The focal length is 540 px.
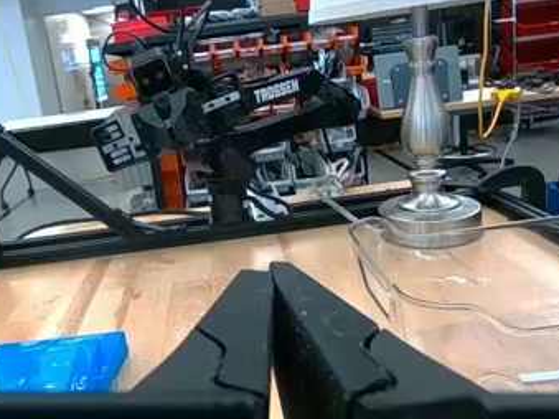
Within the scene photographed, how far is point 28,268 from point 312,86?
506mm

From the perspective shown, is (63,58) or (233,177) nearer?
(233,177)

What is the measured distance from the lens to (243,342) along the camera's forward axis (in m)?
0.07

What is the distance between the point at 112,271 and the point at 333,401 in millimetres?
665

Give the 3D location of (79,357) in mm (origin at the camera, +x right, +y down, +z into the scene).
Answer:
(-160, 118, 418)

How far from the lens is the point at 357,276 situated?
0.62 meters

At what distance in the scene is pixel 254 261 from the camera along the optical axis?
679 millimetres

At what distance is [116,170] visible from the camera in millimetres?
616

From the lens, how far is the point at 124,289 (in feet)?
2.08

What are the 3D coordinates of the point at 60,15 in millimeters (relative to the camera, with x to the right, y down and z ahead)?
(-2111, -1866, 4893)

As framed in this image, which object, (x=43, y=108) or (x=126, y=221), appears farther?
(x=43, y=108)

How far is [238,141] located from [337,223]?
0.604 ft

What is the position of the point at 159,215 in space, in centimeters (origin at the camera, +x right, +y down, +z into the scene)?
(-20.2, 0.9, 88.3)

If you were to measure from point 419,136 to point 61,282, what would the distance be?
487 millimetres

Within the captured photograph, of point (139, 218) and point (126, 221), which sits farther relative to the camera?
point (139, 218)

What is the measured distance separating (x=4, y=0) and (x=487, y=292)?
5472mm

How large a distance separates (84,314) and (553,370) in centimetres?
44.4

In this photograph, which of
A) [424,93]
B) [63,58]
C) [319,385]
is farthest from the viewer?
[63,58]

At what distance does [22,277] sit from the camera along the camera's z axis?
2.297 feet

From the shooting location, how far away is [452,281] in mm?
583

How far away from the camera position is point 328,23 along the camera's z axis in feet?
1.97

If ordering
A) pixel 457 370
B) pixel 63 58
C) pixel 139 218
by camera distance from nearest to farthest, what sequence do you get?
pixel 457 370 → pixel 139 218 → pixel 63 58

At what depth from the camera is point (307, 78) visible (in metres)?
0.84
